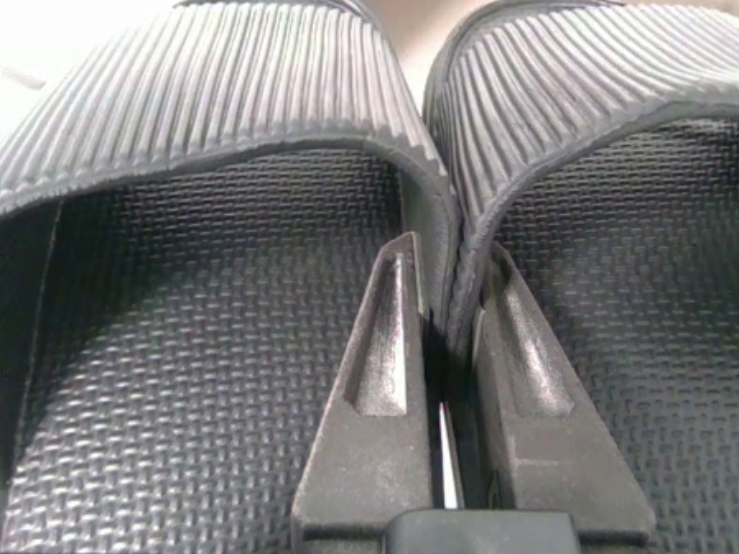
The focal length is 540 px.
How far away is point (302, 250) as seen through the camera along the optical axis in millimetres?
237

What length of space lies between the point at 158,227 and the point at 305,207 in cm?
6.6

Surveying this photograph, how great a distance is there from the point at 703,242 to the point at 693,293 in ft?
0.08

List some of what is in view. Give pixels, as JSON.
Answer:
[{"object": "black slippers", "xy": [209, 395]}]

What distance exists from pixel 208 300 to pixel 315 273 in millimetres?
46

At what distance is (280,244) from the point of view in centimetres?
23.9

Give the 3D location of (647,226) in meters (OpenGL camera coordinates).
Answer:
(0.125, 0.023, -0.234)

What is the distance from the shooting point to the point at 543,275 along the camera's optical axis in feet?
0.76

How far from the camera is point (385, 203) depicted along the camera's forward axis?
24.1cm

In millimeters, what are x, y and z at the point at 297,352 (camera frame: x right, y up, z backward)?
(-28, -30, -216)

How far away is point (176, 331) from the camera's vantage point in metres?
0.22

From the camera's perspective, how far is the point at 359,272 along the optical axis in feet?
0.76

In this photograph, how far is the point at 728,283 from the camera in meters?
0.22

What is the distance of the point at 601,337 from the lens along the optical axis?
0.712 feet
